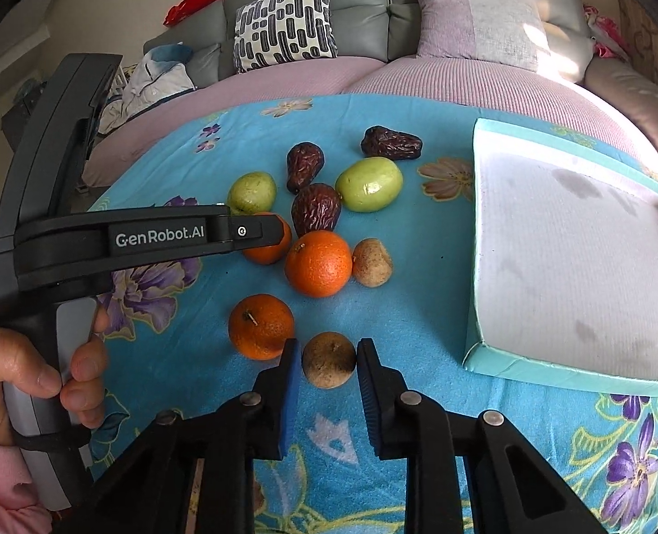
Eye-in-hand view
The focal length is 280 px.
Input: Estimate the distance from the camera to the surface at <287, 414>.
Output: It's about 7.7 centimeters away.
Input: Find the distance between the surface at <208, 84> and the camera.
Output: The surface at <208, 84> sits about 103.6 centimeters away.
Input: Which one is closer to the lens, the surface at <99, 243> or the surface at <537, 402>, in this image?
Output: The surface at <99, 243> is the nearer one.
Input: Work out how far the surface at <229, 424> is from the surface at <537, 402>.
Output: That's roughly 13.7 centimeters.
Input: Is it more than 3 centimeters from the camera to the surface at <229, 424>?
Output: Yes
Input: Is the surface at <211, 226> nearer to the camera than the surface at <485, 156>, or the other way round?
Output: Should be the surface at <211, 226>.
